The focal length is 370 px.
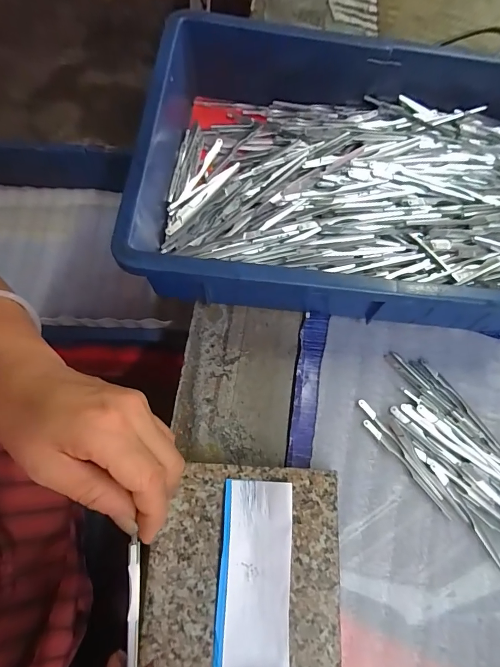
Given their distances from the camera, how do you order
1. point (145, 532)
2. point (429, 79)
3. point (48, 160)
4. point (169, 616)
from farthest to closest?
point (48, 160) > point (429, 79) > point (169, 616) > point (145, 532)

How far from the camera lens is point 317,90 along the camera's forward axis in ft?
1.421

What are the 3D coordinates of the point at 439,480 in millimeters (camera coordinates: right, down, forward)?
(158, 126, 286)

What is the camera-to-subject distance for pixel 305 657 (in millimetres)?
214

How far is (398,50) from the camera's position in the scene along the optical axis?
1.298 ft

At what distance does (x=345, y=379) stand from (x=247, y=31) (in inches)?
13.86

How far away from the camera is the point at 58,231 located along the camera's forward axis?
23.32 inches

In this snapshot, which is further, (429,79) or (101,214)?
(101,214)

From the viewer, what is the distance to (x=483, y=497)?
0.923ft

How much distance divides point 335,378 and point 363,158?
0.227 metres

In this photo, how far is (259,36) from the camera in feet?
1.317

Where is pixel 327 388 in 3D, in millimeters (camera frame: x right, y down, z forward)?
(71, 54, 323)

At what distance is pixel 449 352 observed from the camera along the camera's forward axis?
0.342 m

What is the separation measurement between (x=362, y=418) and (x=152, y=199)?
283 millimetres

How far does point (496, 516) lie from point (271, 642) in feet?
0.675

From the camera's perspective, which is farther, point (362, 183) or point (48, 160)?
point (48, 160)

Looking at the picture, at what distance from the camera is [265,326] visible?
0.350 m

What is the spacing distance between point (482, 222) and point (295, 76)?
246 mm

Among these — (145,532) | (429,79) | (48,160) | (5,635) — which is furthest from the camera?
(48,160)

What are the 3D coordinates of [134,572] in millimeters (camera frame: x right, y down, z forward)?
(-63, 135, 190)

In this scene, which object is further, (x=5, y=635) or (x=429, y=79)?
(x=429, y=79)

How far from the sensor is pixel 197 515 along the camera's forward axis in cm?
24.9

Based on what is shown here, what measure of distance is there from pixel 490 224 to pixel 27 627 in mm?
534
